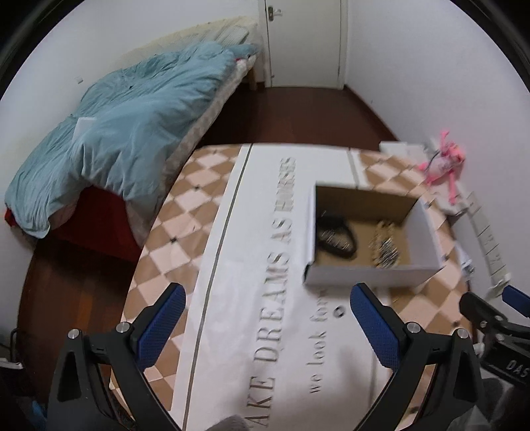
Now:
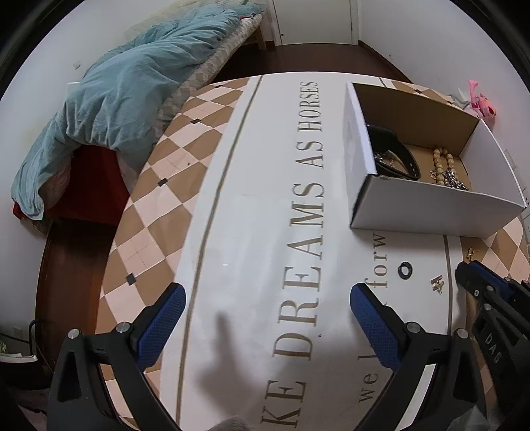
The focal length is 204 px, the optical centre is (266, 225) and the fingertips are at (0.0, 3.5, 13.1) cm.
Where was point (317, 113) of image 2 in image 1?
[291, 194]
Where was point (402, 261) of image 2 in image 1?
[337, 306]
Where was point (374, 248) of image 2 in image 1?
[319, 298]
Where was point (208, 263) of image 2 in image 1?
[211, 304]
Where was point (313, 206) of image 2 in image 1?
[281, 269]
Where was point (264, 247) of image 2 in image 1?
[248, 295]
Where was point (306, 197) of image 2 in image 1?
[277, 263]
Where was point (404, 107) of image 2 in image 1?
[354, 197]
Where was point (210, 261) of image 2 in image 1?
[213, 303]
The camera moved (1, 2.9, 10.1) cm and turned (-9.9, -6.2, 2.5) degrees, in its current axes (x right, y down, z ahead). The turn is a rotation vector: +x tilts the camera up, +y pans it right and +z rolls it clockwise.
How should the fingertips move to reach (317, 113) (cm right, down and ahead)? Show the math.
In image 1: (291, 194)
Lens distortion: too large to triangulate
Estimated depth ≈ 23.1 cm
Right of the camera ≈ 6.7 cm
Down from the camera ≈ -14.5 cm
From the fingertips = (right, down, depth) − fingertips = (6.7, -14.5, 23.1) − (0.0, 3.5, 13.1) = (6.7, -18.0, 10.0) cm
If I closed now, would that point be between the fingertips? no
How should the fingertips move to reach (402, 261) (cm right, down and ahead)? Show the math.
In image 1: (337, 306)
Lens distortion: too large to triangulate
Estimated depth ≈ 13.9 cm
Right of the camera ≈ 11.2 cm
Down from the camera ≈ 3.0 cm
From the fingertips = (right, down, depth) − fingertips = (11.2, 3.0, 13.9) − (0.0, 3.5, 13.1) = (11.2, -0.5, 0.8) cm
If I closed now, would that point be between the fingertips? no
